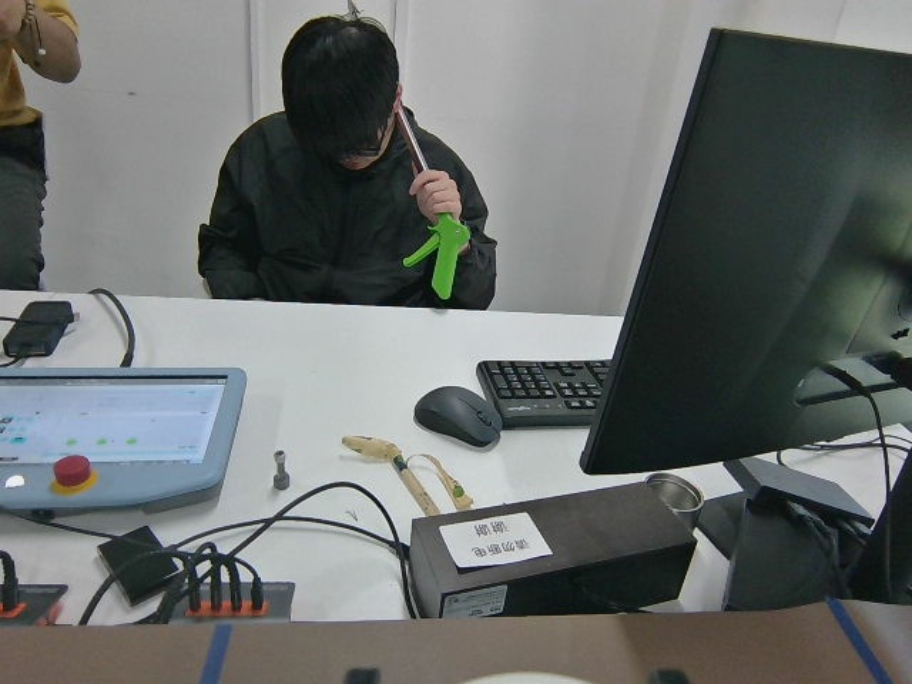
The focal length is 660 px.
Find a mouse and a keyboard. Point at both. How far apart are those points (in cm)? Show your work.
Mouse: pixel (451, 409), depth ≈ 76.1 cm
Keyboard: pixel (533, 392), depth ≈ 83.2 cm
Gap in the image plane ≈ 10.5 cm
Depth gap = 83.2 - 76.1 = 7.1 cm
Total distance = sqrt(gap in the image plane^2 + depth gap^2) = sqrt(10.5^2 + 7.1^2) = 12.7 cm
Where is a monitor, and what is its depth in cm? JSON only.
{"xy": [774, 281], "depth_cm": 45.0}
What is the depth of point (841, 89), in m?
0.391
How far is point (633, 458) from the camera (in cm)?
50.6
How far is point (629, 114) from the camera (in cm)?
218.9
